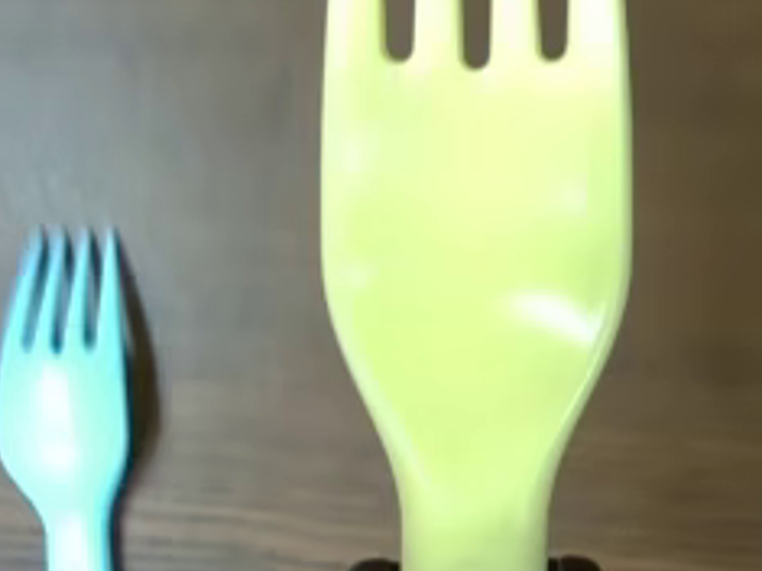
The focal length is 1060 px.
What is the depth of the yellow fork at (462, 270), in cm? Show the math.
True size ≈ 2.8 cm
Endpoints: (325, 270), (627, 270)
Size in pixels = 627 − 325 = 302 px
Depth = focal length × true size / size in pixels = 1060 × 2.8 / 302 = 9.8 cm
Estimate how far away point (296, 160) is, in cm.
21.4
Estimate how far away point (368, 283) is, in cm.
9.8
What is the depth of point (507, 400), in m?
0.097
